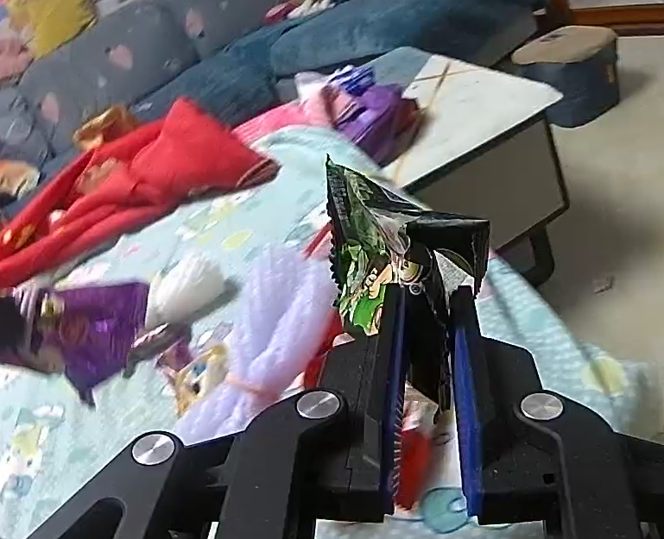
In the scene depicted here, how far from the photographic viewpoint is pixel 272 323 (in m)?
0.277

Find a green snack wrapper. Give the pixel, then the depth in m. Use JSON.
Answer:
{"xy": [381, 261], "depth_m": 0.127}

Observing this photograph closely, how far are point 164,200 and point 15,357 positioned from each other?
54.6 centimetres

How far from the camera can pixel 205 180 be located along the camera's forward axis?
64.6 centimetres

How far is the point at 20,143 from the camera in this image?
220.7 centimetres

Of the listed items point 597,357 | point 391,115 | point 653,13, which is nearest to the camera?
point 597,357

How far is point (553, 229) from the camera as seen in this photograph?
3.900 feet

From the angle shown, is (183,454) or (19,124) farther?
(19,124)

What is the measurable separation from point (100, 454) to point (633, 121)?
1587 mm

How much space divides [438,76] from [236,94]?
1360mm

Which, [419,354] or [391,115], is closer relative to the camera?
[419,354]

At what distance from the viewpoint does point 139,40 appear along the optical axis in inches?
99.84

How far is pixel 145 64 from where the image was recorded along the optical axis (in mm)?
2560

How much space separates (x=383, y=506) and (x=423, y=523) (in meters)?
0.170

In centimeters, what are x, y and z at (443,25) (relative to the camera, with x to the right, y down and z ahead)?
(37.4, -84.8, 167.7)

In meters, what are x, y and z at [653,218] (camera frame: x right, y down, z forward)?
(0.729, -0.095, 1.051)

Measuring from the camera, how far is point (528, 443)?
0.077m

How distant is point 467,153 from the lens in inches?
31.41
